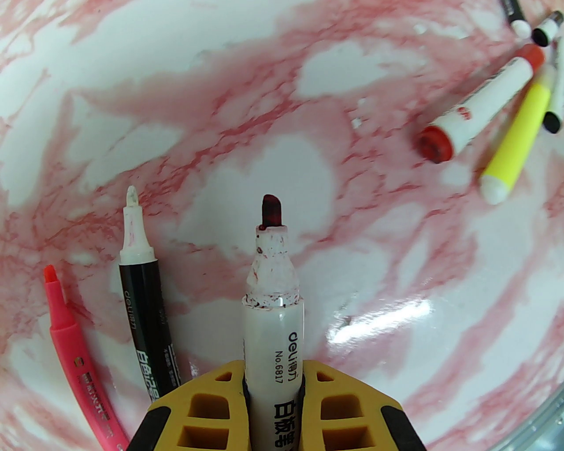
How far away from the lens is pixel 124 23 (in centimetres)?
9.9

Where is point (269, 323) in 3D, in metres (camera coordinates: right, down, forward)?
(-0.001, 0.022, 0.066)

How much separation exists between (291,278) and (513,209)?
0.128m

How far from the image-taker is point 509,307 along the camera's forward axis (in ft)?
0.376

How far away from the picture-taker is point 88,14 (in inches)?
3.81

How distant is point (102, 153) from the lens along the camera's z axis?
4.00 inches

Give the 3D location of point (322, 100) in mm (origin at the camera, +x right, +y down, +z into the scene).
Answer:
(18, -48, 105)

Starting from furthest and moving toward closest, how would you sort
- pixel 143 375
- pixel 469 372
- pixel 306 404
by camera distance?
pixel 469 372, pixel 143 375, pixel 306 404

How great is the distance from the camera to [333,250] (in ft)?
0.354

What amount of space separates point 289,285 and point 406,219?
6.5cm

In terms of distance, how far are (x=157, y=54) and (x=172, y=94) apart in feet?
0.074

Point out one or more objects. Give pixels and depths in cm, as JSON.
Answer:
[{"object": "uncapped black pen", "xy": [142, 299], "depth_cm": 9.1}, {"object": "uncapped pink pen", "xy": [75, 348], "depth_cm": 9.4}, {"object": "white-barrelled pen", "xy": [272, 281], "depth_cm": 6.7}]

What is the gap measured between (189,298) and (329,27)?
0.125 metres

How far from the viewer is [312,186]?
0.349 ft

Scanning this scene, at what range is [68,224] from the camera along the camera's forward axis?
4.01 inches

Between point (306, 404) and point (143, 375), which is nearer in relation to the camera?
point (306, 404)

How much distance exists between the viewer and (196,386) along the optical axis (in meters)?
0.071

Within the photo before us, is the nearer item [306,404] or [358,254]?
[306,404]
